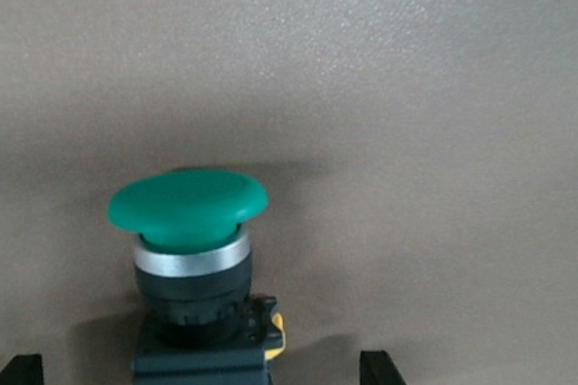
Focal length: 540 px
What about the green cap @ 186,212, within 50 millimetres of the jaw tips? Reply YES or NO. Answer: NO
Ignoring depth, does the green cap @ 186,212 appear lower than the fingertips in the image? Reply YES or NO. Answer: NO
